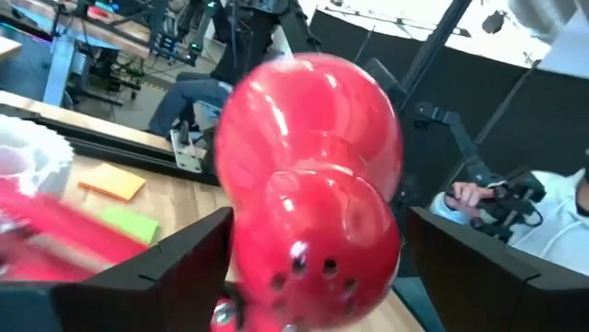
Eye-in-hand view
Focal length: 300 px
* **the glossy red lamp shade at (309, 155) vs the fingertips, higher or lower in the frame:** Higher.
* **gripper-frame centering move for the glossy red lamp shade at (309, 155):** Left by 0.005 metres, up by 0.022 metres.
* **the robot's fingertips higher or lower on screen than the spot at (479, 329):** Higher.
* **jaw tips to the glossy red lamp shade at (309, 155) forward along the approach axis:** 0.008 metres.
